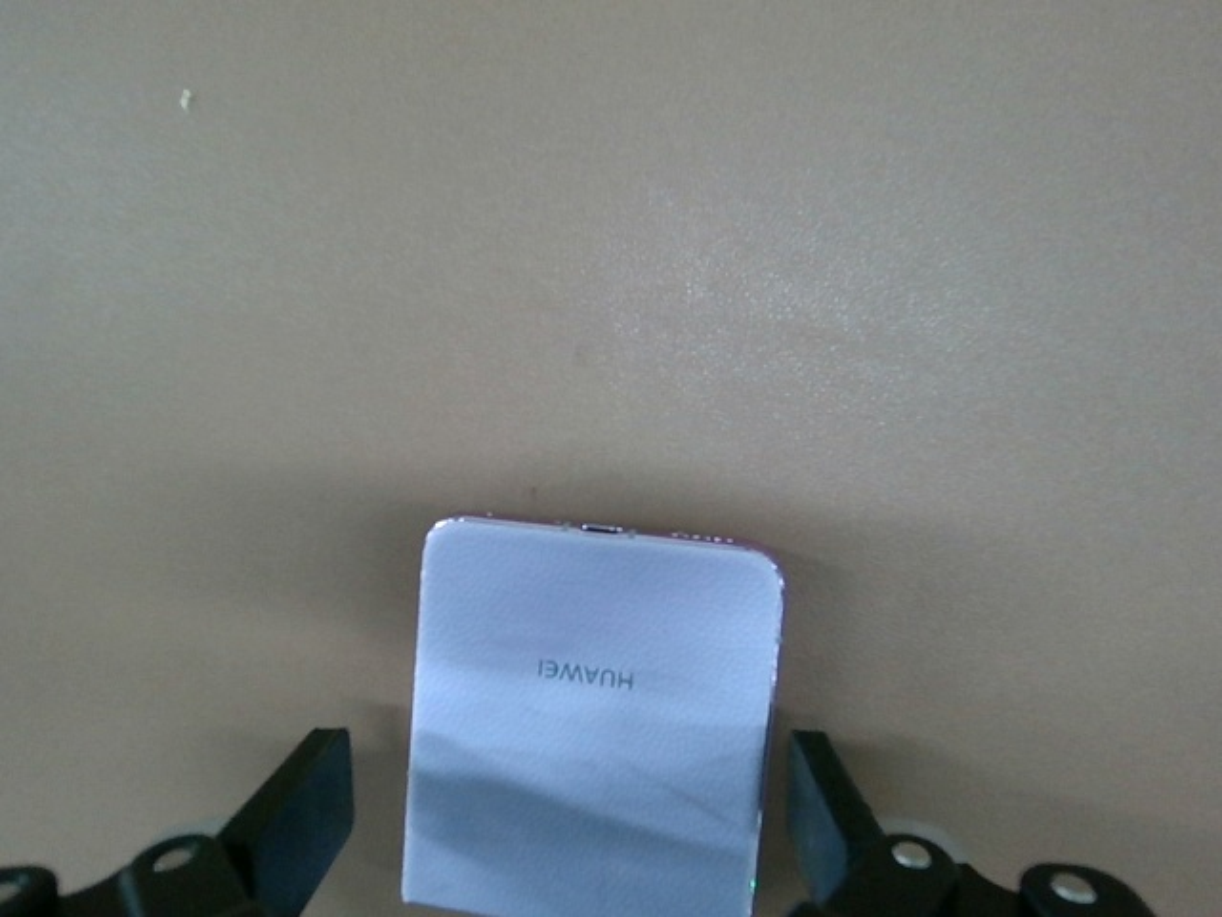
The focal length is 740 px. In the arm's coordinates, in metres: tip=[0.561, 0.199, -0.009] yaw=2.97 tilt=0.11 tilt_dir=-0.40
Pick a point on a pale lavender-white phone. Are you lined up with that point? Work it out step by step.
Pale lavender-white phone: pixel (592, 705)
Going straight down, the gripper lands at: (570, 746)
Offset right in the picture ≈ 0.007 m
Offset up in the picture ≈ 0.016 m
Picture right, in the arm's axes = (cos(yaw), sin(yaw)) = (cos(2.97), sin(2.97)) = (-0.985, 0.171)
Picture up, in the arm's axes = (-sin(yaw), cos(yaw)) = (-0.171, -0.985)
Move = offset right × picture right + offset up × picture up = 0.007 × (-0.985, 0.171) + 0.016 × (-0.171, -0.985) = (-0.010, -0.015) m
Goal = tip + move = (0.561, 0.199) + (-0.010, -0.015) = (0.551, 0.184) m
Distance to move = √((-0.010)² + (-0.015)²) = 0.018 m
Lined up (within 0.02 m)? 0.018 < 0.02, so yes
